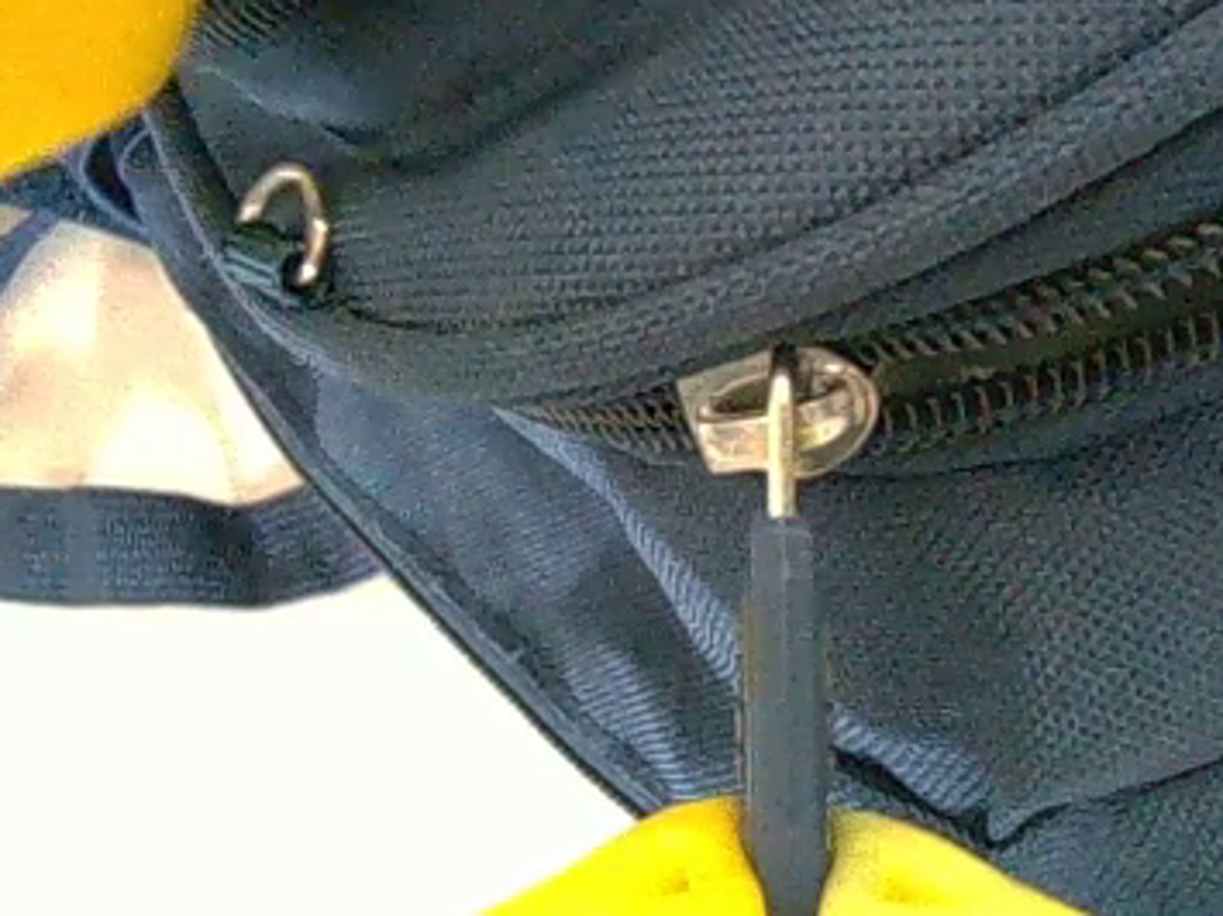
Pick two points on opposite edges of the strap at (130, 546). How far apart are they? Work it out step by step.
Real size ≈ 2.4 cm
Edges: (130, 605), (131, 491)
Size in pixels = √((131 - 130)² + (605 - 491)²) = 114 px
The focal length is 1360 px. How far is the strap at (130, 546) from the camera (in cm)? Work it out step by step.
Distance from the camera = focal length × real size / size in pixels = 1360 × 2.4 / 114 = 28.6 cm
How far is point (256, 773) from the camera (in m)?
0.257
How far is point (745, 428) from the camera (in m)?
0.114
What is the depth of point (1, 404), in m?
0.304
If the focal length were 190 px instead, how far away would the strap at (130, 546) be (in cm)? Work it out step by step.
Distance from the camera = focal length × real size / size in pixels = 190 × 2.4 / 114 = 4.0 cm
